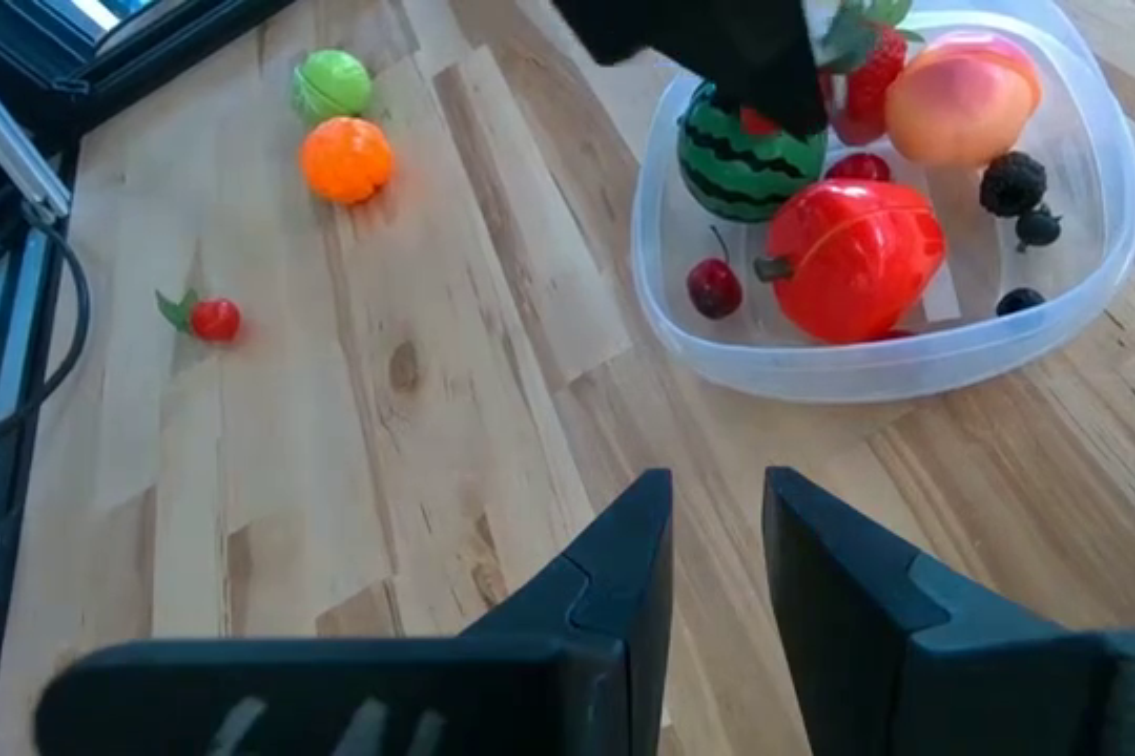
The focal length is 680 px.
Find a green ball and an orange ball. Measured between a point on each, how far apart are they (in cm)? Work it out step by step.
Green ball: pixel (333, 80), depth ~ 46.0 cm
Orange ball: pixel (345, 148), depth ~ 41.4 cm
Offset across the image ~ 6.9 cm
Depth offset = 46.0 - 41.4 = 4.6 cm
Total distance = sqrt(offset across the image**2 + depth offset**2) = sqrt(6.9**2 + 4.6**2) = 8.3 cm
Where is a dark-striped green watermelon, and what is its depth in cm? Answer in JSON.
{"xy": [743, 171], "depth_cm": 27.7}
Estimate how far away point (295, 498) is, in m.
0.332
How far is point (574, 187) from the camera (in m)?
0.371
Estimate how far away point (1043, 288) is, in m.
0.258
